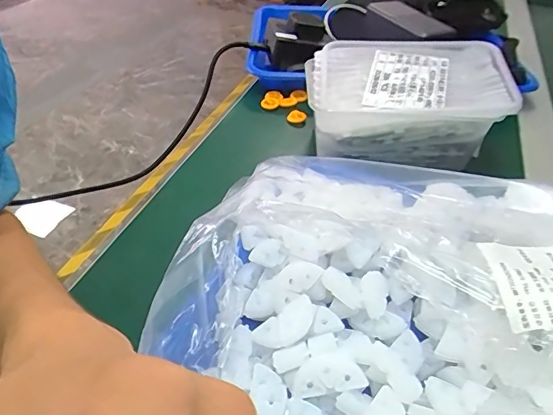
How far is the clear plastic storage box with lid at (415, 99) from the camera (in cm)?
47.6
